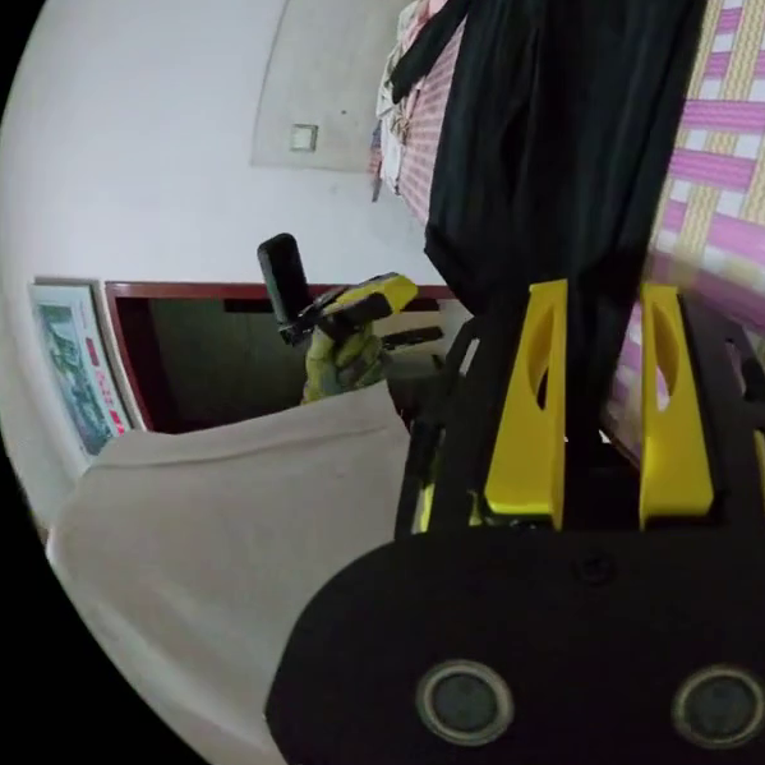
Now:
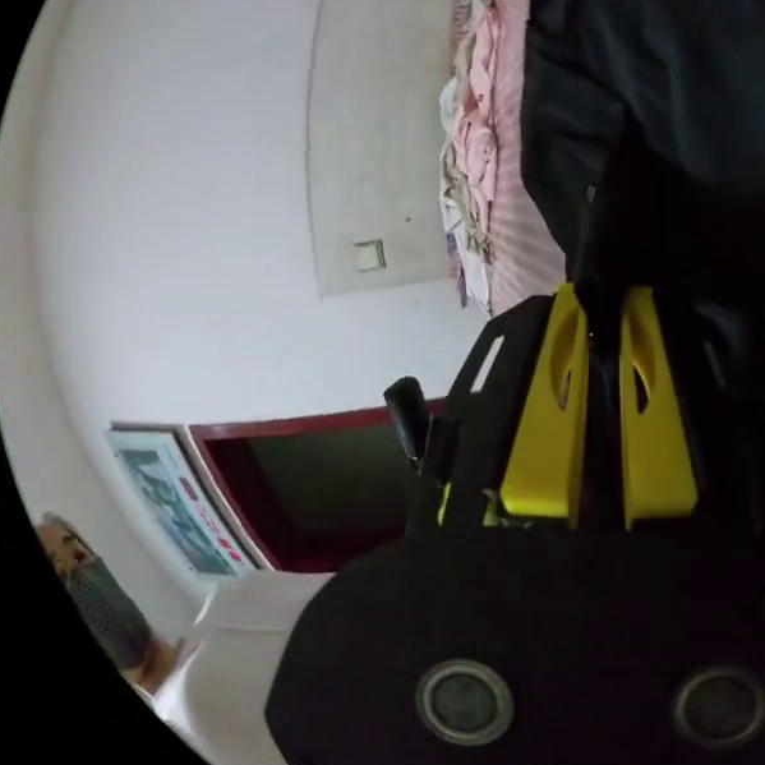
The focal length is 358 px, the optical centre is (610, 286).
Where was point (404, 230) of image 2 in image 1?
[338, 121]
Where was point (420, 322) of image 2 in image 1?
[333, 210]
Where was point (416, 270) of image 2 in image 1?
[341, 159]
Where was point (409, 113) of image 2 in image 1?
[371, 21]
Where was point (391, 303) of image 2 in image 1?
[311, 186]
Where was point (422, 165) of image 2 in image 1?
[368, 68]
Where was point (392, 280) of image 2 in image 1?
[318, 164]
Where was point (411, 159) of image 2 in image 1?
[362, 61]
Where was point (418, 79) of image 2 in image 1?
out of view
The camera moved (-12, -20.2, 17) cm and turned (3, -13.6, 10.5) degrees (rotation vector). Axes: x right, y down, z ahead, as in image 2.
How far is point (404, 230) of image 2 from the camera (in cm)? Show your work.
In image 1: (338, 121)
Lens distortion: too large to triangulate
Estimated depth ≈ 123.7 cm
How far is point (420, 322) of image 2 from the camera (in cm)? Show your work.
In image 1: (333, 210)
Lens distortion: too large to triangulate
Estimated depth ≈ 131.4 cm
